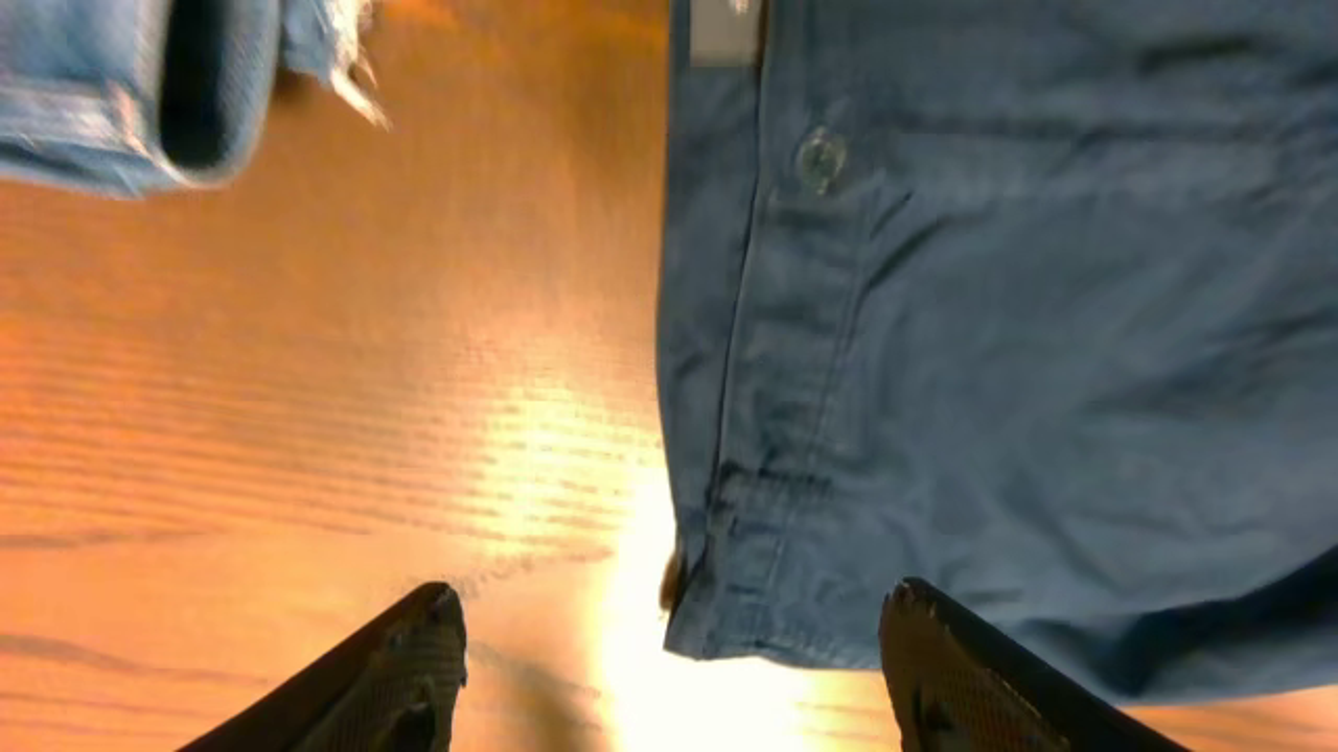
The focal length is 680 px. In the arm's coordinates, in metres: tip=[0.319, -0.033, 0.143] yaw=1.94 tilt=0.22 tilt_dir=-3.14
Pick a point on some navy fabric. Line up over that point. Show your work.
Navy fabric: at (1000, 278)
Spot straight below the gripper: (638, 365)
Offset right in the image ≈ 0.130 m
Offset up in the image ≈ 0.031 m
Image right, in the arm's axes = (cos(yaw), sin(yaw)) = (cos(1.94), sin(1.94)) = (-0.361, 0.933)
Image up, in the arm's axes = (-sin(yaw), cos(yaw)) = (-0.933, -0.361)
Move = offset right · image right + offset up · image up = 0.130 · (-0.361, 0.933) + 0.031 · (-0.933, -0.361) = (-0.076, 0.110) m
New position = tip + move = (0.319, -0.033) + (-0.076, 0.110) = (0.243, 0.077) m
Length of the move = √((-0.076)² + 0.110²) = 0.134 m
Lined up before the move (within 0.02 m)? 0.134 ≥ 0.02, so no
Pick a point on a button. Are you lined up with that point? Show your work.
Button: at (824, 145)
Spot straight below the gripper: (638, 365)
Offset right in the image ≈ 0.063 m
Offset up in the image ≈ 0.076 m
Image right, in the arm's axes = (cos(yaw), sin(yaw)) = (cos(1.94), sin(1.94)) = (-0.361, 0.933)
Image up, in the arm's axes = (-sin(yaw), cos(yaw)) = (-0.933, -0.361)
Move = offset right · image right + offset up · image up = 0.063 · (-0.361, 0.933) + 0.076 · (-0.933, -0.361) = (-0.094, 0.031) m
New position = tip + move = (0.319, -0.033) + (-0.094, 0.031) = (0.225, -0.002) m
Length of the move = √((-0.094)² + 0.031²) = 0.099 m
Lined up (within 0.02 m)? 0.099 ≥ 0.02, so no
